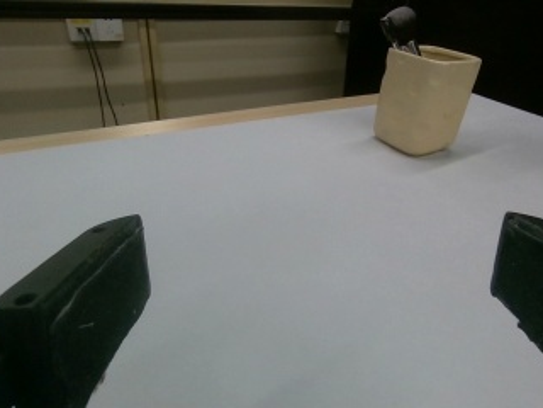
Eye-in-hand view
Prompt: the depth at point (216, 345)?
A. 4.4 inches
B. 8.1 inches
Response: B. 8.1 inches

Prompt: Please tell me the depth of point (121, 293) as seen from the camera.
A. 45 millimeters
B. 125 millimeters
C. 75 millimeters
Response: C. 75 millimeters

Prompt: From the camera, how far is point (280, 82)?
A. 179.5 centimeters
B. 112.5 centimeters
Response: A. 179.5 centimeters

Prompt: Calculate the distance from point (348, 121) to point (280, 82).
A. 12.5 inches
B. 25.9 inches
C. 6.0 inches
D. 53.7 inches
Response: D. 53.7 inches

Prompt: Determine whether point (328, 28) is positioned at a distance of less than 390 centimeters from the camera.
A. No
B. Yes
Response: B. Yes

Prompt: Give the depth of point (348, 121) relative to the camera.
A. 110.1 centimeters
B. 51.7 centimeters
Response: B. 51.7 centimeters

